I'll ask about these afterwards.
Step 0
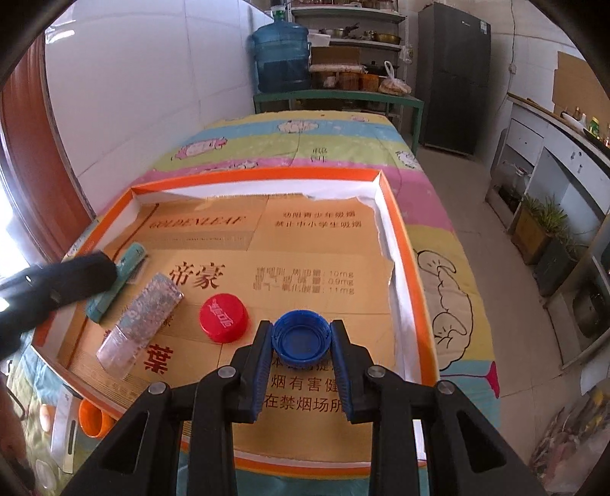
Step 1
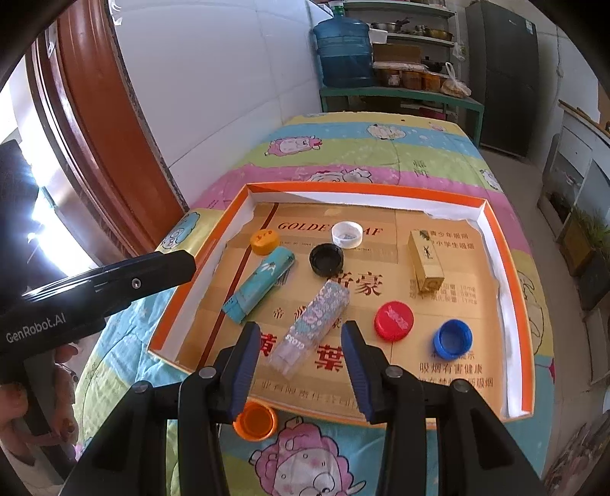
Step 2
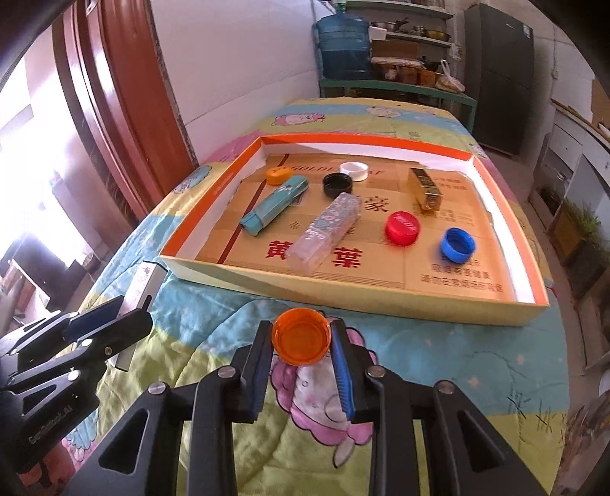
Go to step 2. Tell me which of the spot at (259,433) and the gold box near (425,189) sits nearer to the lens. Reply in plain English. Depth-wise, of the spot at (259,433) and the gold box near (425,189), the nearer is the spot at (259,433).
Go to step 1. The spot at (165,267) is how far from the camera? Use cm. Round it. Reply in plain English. Along the camera's viewing axis, the spot at (165,267) is 11cm out.
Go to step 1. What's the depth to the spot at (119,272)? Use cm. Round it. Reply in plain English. The estimated depth of the spot at (119,272) from the camera is 9cm.
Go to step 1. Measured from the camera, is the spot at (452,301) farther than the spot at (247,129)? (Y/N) N
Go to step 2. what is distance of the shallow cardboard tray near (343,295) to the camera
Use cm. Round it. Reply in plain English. From the lens, the shallow cardboard tray near (343,295) is about 14cm away.
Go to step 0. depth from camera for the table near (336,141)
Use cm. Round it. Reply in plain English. Looking through the camera, the table near (336,141) is about 35cm away.
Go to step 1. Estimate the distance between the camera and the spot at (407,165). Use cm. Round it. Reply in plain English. In camera coordinates, the spot at (407,165) has a depth of 32cm.
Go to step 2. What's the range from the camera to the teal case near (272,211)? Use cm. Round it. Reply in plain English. The teal case near (272,211) appears at a camera distance of 21cm.
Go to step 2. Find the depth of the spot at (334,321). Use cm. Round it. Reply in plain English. The spot at (334,321) sits 12cm from the camera.
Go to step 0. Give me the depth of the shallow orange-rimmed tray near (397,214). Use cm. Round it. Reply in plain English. Seen from the camera, the shallow orange-rimmed tray near (397,214) lies at a depth of 16cm.
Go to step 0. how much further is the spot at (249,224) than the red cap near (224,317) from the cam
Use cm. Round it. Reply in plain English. Along the optical axis, the spot at (249,224) is offset behind the red cap near (224,317) by 7cm.
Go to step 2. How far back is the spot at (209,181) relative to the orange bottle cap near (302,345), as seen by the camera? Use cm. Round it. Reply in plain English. From the viewpoint, the spot at (209,181) is farther than the orange bottle cap near (302,345) by approximately 17cm.
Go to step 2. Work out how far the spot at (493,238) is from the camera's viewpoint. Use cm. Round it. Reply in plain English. The range from the camera to the spot at (493,238) is 17cm.
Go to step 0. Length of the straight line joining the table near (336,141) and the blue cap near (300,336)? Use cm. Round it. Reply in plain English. The real-world distance between the table near (336,141) and the blue cap near (300,336) is approximately 34cm.
